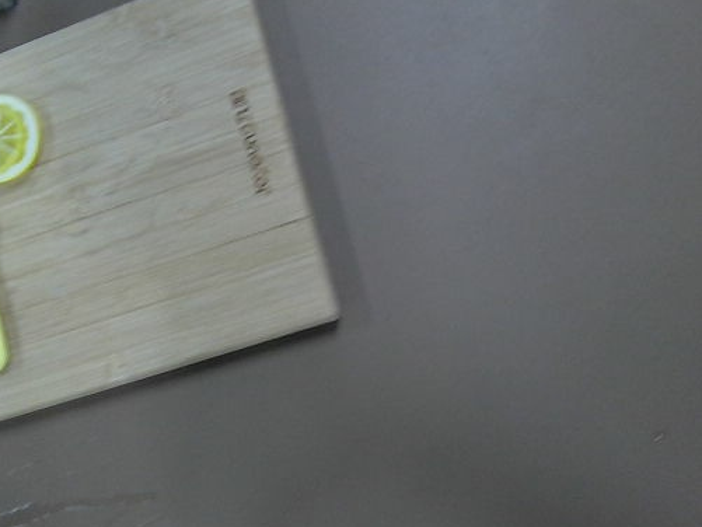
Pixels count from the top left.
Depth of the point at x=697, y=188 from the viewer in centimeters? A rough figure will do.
About 38 cm.
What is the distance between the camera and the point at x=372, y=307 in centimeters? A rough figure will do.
About 40 cm.
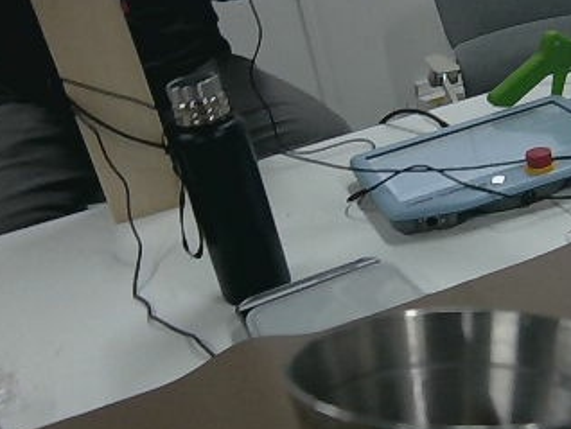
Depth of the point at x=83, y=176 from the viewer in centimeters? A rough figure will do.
About 137 cm.
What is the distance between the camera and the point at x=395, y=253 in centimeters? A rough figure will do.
About 85 cm.
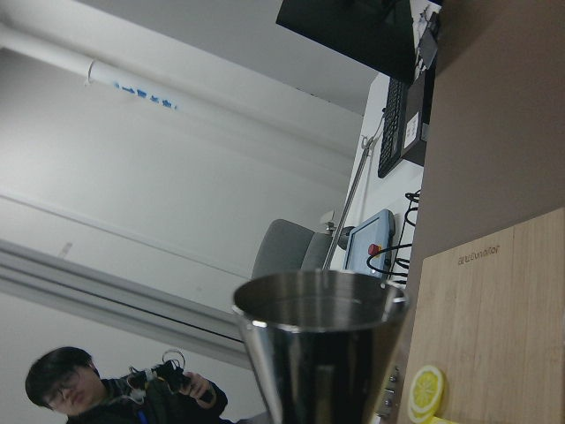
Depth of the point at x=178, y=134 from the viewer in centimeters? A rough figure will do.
About 270 cm.
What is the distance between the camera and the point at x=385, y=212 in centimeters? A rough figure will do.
About 104 cm.
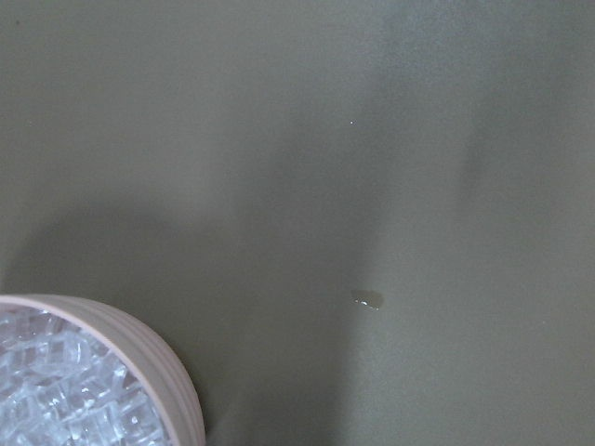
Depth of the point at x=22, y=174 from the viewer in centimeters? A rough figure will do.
About 32 cm.
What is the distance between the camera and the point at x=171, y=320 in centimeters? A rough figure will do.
About 31 cm.
